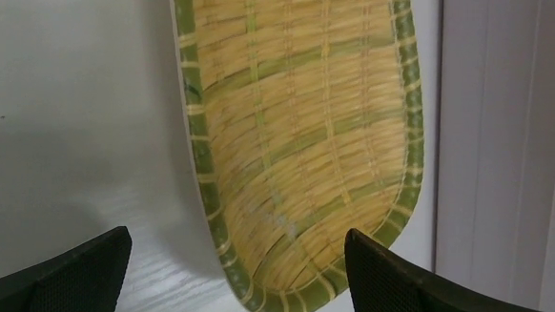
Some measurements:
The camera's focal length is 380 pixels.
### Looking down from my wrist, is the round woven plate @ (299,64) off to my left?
No.

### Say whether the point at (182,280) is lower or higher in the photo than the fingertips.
Lower.

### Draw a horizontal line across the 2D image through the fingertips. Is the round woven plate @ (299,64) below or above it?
Above.

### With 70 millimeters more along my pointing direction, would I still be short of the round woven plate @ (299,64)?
Yes.

